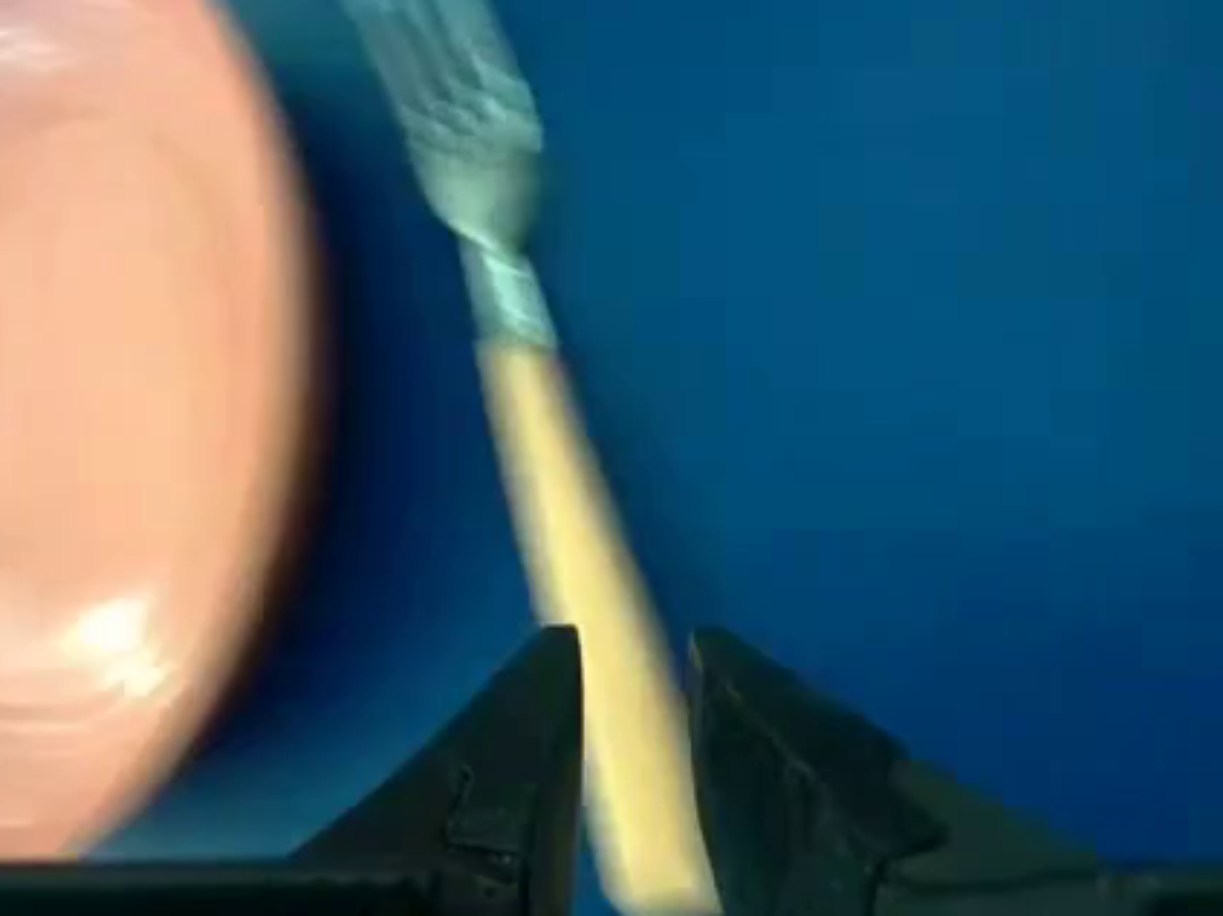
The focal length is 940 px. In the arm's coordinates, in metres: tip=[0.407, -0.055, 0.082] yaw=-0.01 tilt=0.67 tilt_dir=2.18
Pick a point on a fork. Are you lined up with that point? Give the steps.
Fork: pixel (640, 712)
Where the gripper would land if lowered straight down: (766, 669)
Offset right in the picture ~ -0.022 m
Offset up in the picture ~ -0.007 m
Picture right, in the arm's axes = (cos(yaw), sin(yaw)) = (cos(-0.01), sin(-0.01)) = (1.000, -0.010)
Picture up, in the arm's axes = (-sin(yaw), cos(yaw)) = (0.010, 1.000)
Move = offset right * picture right + offset up * picture up = -0.022 * (1.000, -0.010) + (-0.007) * (0.010, 1.000) = (-0.022, -0.007) m
Target = tip + move = (0.407, -0.055) + (-0.022, -0.007) = (0.385, -0.062) m
Length of the move = sqrt((-0.022)**2 + (-0.007)**2) = 0.023 m
Lined up (within 0.02 m)? 0.023 >= 0.02, so no
